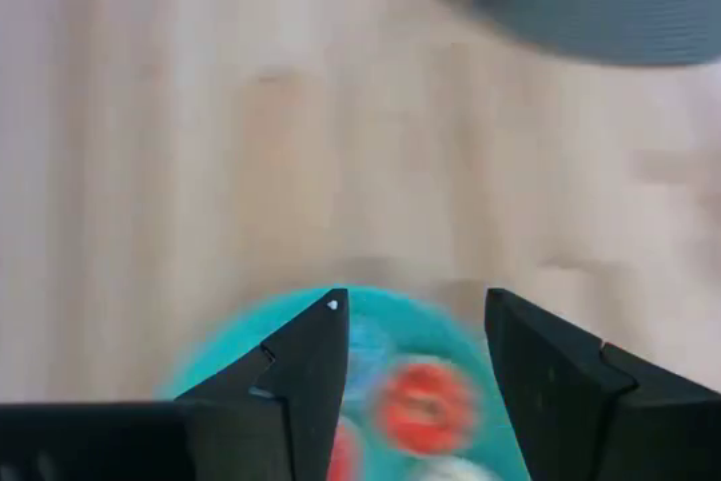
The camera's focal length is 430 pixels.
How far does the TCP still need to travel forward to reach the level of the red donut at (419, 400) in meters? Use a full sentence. Only counting the approach direction, the red donut at (419, 400) is forward of the fingertip plane by 0.094 m.
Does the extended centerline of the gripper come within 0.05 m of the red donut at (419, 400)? No
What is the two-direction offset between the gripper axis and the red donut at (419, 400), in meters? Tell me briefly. Move 0.008 m to the right and 0.109 m down.
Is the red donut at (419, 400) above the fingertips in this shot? No.
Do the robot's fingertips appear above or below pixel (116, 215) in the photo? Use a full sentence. In the photo, the robot's fingertips are below pixel (116, 215).
